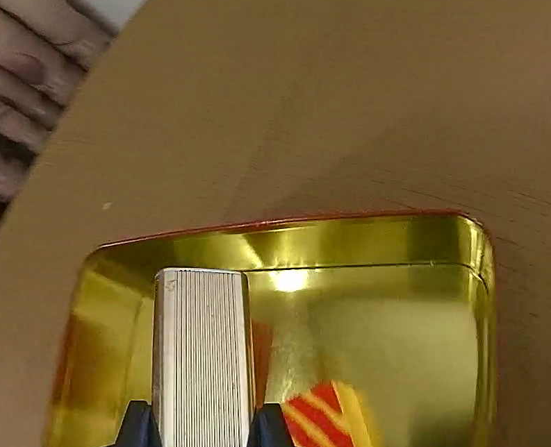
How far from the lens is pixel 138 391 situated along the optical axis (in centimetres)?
19.9

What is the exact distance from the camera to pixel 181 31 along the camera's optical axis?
1.176 feet

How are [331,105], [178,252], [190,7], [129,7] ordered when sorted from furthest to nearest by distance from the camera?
[129,7] → [190,7] → [331,105] → [178,252]

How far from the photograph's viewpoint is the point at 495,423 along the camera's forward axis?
13.5 centimetres

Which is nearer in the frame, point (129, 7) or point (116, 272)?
point (116, 272)

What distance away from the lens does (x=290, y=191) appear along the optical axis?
22.7 centimetres

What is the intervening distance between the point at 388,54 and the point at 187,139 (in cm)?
14.3

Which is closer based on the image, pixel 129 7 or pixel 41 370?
pixel 41 370

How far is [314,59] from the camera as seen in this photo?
0.869 feet

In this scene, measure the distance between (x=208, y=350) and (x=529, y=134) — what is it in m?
0.18

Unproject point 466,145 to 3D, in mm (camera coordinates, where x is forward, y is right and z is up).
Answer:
(194, 94, 41)

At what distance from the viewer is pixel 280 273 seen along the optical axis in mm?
197

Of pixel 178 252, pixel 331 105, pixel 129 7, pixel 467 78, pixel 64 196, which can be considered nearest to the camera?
pixel 178 252

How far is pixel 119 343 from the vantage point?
19.7cm

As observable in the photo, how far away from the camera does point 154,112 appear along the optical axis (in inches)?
12.45

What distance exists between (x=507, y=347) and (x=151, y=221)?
0.21 meters

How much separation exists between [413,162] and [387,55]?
0.08 meters

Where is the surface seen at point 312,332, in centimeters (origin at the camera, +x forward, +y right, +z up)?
(18.3, 1.7, -4.7)

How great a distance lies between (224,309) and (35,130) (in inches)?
29.64

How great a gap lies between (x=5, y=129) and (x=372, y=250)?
28.94 inches

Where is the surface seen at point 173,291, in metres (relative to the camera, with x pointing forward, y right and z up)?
(0.117, -0.029, -0.019)

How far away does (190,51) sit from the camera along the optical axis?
0.34 meters

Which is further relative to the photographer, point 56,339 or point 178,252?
point 56,339
